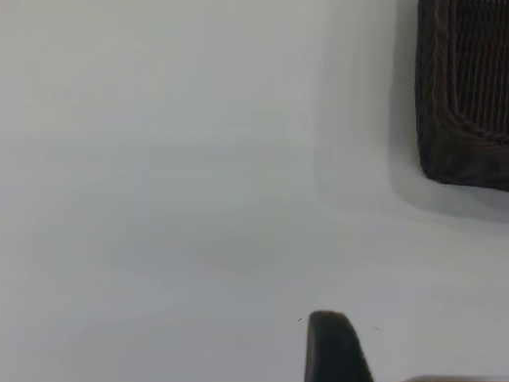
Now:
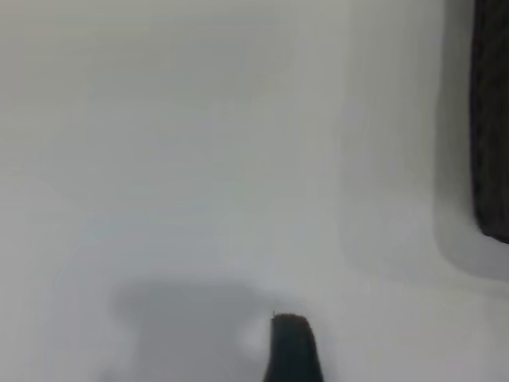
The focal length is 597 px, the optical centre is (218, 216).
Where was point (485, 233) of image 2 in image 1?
[427, 177]
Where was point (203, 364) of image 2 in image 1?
[193, 265]
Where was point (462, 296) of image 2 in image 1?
[412, 223]
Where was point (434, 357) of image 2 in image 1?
[389, 268]
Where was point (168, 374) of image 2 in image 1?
[162, 271]
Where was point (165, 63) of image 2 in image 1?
[179, 50]
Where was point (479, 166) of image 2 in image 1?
[421, 120]
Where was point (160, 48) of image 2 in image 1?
[176, 41]
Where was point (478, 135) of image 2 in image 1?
[420, 100]
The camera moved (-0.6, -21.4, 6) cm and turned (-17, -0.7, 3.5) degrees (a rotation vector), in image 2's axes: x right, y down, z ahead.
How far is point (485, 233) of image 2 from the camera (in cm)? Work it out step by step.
Match in image 1: (427, 177)
Lens distortion: small
Corrected for the turn = (427, 177) rotated by (17, 0.7, -3.5) degrees = (442, -25)
Disparity in y = -25 − 233 = -258 px
Pixels from centre = -25 − 216 = -241 px
Depth = (focal length × move down − pixels from centre × move ahead) ÷ disparity = (597 × (-21.4) − (-241) × 6) ÷ (-258) = (-12775.8 − (-1446)) ÷ (-258) = -11329.8 ÷ (-258) = 43.9 cm
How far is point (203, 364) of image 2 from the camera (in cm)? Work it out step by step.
Match in image 1: (193, 265)
Lens distortion: small
Corrected for the turn = (193, 265) rotated by (17, 0.7, -3.5) degrees = (198, 87)
Disparity in y = 87 − 364 = -277 px
Pixels from centre = 87 − 216 = -129 px
Depth = (focal length × move down − pixels from centre × move ahead) ÷ disparity = (597 × (-21.4) − (-129) × 6) ÷ (-277) = (-12775.8 − (-774)) ÷ (-277) = -12001.8 ÷ (-277) = 43.3 cm
